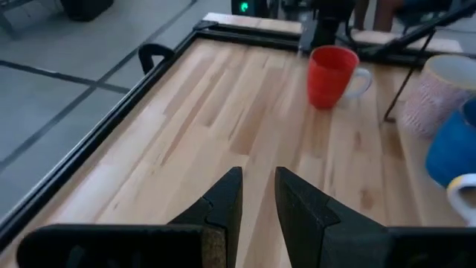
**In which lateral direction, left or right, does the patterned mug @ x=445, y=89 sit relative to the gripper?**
right

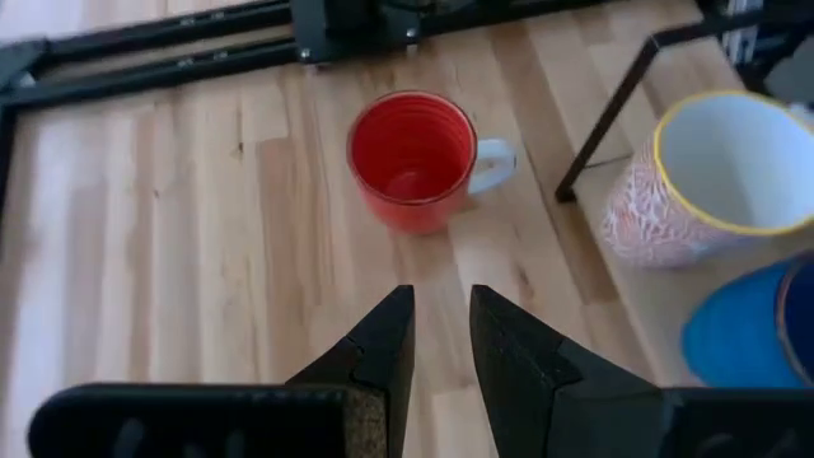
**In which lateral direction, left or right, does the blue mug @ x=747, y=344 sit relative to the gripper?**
right

